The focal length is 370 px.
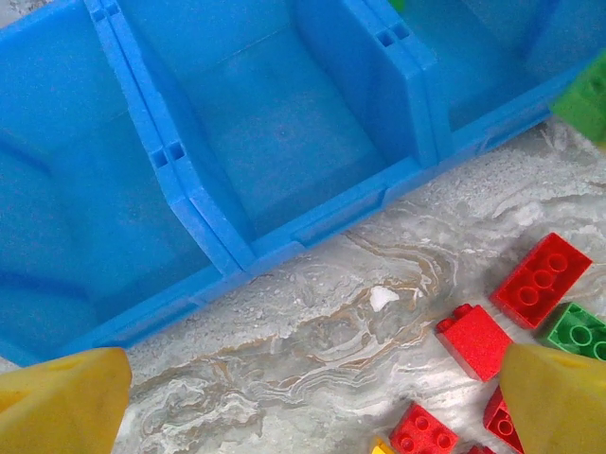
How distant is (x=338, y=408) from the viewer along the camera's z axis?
268 millimetres

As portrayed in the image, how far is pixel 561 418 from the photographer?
71 millimetres

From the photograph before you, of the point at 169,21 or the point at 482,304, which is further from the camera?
the point at 169,21

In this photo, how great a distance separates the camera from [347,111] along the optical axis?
0.335 m

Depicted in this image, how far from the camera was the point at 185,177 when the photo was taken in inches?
8.28

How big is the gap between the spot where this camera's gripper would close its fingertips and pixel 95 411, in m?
0.050

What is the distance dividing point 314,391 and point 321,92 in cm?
25.7

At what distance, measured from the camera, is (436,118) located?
23.4cm

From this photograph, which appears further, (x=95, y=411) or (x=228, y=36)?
(x=228, y=36)

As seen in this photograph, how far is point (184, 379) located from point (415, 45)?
0.286 metres

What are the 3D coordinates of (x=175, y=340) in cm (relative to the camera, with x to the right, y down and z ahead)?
(-10.7, 9.1, 29.9)

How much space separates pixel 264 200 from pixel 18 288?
0.613 ft

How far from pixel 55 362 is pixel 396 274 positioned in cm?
24.4

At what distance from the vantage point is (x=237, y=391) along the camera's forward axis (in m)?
0.280

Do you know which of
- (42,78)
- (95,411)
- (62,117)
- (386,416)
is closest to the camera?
(95,411)

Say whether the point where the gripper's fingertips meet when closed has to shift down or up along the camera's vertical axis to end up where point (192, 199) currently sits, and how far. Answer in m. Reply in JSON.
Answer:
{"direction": "up", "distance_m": 0.051}

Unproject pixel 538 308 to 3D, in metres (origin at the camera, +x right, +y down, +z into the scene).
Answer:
(0.159, 0.056, 0.253)

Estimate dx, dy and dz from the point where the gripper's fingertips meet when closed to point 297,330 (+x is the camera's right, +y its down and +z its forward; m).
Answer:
(-0.009, 0.045, 0.195)

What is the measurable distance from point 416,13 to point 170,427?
424 millimetres

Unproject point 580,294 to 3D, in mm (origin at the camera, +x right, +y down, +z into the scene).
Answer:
(199, 49, 268)

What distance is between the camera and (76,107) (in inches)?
13.46

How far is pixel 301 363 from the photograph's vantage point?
0.920 ft

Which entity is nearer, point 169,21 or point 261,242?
point 261,242

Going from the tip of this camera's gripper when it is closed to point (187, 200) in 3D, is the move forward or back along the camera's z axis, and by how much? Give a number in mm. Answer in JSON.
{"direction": "forward", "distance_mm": 115}

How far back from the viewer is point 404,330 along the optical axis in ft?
0.909

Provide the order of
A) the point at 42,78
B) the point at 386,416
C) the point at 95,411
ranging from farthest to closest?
the point at 42,78 → the point at 386,416 → the point at 95,411

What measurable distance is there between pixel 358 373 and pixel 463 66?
28.1cm
